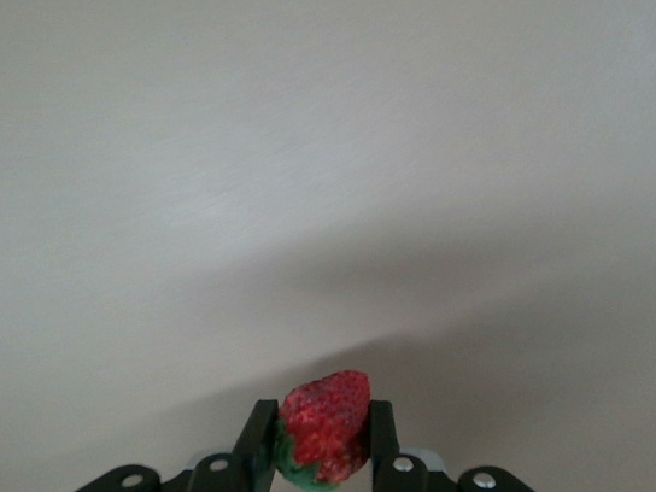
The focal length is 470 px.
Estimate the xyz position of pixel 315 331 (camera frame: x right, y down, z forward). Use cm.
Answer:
(-0.6, 4.0, 22.1)

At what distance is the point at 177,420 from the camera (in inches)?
8.83

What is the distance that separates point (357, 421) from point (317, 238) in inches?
3.76

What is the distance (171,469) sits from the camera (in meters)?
0.23

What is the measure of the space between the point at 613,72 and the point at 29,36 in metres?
0.27

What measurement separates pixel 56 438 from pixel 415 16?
26.0cm

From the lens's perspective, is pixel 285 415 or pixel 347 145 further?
pixel 347 145

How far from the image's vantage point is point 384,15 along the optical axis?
21.2cm

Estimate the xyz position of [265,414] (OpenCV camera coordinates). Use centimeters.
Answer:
(-2.0, 5.4, 15.0)

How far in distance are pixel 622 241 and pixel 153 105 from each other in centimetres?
22.9

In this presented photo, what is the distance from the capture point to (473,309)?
219 millimetres

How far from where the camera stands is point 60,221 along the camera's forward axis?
220 mm

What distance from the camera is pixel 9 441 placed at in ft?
0.74

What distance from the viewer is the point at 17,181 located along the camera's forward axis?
0.721 feet

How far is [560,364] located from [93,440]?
8.93 inches

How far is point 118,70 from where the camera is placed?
0.22 meters

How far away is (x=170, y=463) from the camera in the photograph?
0.740 feet

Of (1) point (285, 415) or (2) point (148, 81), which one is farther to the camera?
(2) point (148, 81)

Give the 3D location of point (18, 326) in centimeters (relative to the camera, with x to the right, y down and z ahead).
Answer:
(-14.4, 3.8, 22.4)

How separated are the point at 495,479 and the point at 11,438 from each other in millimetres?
227
